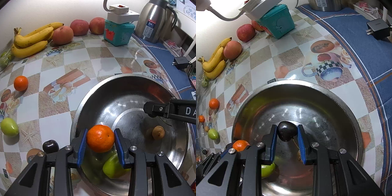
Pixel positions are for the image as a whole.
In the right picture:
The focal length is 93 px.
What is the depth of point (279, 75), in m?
0.179
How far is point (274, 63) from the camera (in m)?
0.192
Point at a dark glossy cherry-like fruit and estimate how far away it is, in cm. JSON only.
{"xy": [286, 133], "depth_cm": 11.4}
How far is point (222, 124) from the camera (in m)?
0.240
